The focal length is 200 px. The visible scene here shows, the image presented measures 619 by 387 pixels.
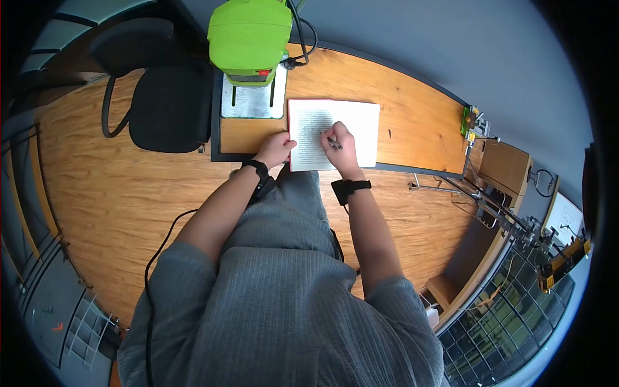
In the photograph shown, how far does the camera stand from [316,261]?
323mm

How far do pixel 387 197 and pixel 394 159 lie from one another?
126.5 centimetres

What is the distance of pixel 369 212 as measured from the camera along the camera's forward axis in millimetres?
412

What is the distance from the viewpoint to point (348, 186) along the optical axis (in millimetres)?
479

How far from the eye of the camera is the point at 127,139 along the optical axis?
107.8 cm

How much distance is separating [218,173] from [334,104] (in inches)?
51.10

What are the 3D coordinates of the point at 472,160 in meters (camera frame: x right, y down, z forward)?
(2.945, -0.555, 2.289)

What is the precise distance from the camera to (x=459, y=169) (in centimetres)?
78.7

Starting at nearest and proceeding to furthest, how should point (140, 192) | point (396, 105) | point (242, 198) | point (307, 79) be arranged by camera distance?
point (242, 198), point (307, 79), point (396, 105), point (140, 192)

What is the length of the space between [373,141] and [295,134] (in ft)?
0.846

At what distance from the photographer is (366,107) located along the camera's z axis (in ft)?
1.795

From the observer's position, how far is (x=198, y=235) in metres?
0.291

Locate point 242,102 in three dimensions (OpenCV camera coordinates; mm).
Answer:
(-146, -244, 475)

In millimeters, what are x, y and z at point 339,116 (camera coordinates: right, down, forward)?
(125, -226, 537)

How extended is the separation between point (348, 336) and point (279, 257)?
6.24 inches

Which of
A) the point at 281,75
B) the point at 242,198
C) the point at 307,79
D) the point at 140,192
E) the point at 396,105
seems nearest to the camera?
the point at 242,198

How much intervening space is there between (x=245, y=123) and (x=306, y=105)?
0.597 feet

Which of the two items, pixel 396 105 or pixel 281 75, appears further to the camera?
pixel 396 105

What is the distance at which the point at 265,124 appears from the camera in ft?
1.772

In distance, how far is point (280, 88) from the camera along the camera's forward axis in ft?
1.572

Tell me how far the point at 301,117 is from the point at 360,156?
0.230 metres

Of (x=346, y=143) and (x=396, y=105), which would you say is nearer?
(x=346, y=143)

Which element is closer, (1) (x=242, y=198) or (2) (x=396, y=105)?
(1) (x=242, y=198)
